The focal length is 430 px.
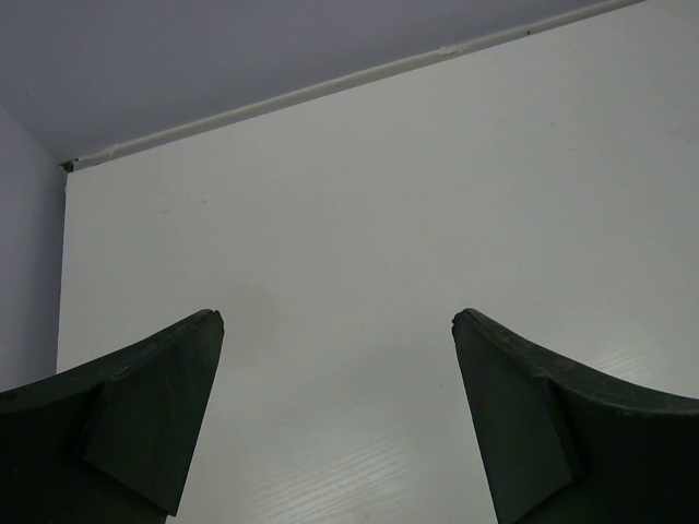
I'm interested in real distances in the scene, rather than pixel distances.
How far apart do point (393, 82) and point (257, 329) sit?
426mm

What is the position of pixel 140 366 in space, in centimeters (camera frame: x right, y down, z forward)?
(-4.7, 2.2, 9.4)

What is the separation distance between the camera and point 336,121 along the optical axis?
0.603 metres

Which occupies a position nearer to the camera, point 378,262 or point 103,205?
point 378,262

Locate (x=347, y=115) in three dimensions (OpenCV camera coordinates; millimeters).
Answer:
(-7, -218, 608)

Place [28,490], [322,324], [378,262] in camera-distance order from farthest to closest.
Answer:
1. [378,262]
2. [322,324]
3. [28,490]

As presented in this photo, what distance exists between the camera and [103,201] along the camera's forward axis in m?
0.565

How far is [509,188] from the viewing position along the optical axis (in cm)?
50.6

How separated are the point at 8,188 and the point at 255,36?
1.209ft

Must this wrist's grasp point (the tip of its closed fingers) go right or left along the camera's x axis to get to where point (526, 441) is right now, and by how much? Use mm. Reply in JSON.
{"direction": "right", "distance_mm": 42}

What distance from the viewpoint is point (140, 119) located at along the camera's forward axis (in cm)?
63.4

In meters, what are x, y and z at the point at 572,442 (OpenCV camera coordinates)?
(0.036, 0.029, 0.070)

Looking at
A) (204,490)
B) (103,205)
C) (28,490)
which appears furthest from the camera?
(103,205)

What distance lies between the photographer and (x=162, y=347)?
10.6 centimetres

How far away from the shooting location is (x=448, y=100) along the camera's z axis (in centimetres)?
60.4

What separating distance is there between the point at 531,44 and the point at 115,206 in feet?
2.144

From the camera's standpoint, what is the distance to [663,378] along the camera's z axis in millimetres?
374

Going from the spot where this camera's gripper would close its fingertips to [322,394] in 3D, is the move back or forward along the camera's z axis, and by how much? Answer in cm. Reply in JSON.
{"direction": "forward", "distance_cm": 24.9}

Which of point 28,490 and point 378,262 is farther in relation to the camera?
point 378,262

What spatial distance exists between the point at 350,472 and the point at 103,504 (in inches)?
12.19

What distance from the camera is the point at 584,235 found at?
0.461 meters

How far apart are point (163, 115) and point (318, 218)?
1.069ft

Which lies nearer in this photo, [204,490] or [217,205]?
[204,490]

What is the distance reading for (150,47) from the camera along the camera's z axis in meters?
0.560

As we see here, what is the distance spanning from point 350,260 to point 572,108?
375mm

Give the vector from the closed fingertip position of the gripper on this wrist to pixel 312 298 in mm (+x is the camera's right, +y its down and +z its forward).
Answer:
(-36, 16, 305)

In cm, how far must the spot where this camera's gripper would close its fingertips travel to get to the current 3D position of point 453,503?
27.1
